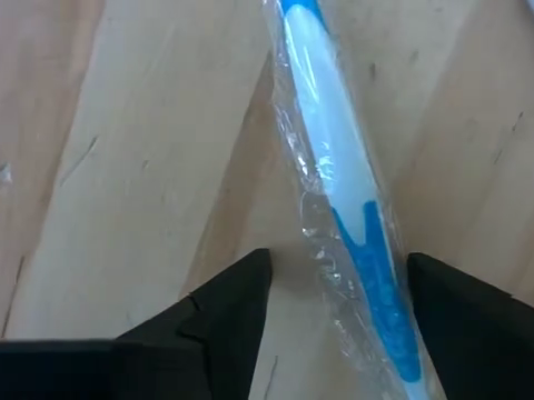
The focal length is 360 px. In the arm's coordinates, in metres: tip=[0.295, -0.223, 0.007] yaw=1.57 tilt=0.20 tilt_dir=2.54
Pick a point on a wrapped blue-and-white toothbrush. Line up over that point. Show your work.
Wrapped blue-and-white toothbrush: at (343, 211)
Spot straight below the gripper: (339, 265)
Gap right in the image ~ -0.003 m
Gap up in the image ~ 0.021 m
Image right, in the arm's axes = (cos(yaw), sin(yaw)) = (cos(1.57), sin(1.57)) = (0.001, 1.000)
Image up, in the arm's axes = (-sin(yaw), cos(yaw)) = (-1.000, 0.001)
Move = gap right * image right + gap up * image up = -0.003 * (0.001, 1.000) + 0.021 * (-1.000, 0.001) = (-0.021, -0.003) m
New position = tip + move = (0.295, -0.223) + (-0.021, -0.003) = (0.274, -0.226) m
Distance to move = sqrt((-0.021)**2 + (-0.003)**2) = 0.021 m
Lined up before the move (within 0.02 m)? 0.021 >= 0.02, so no
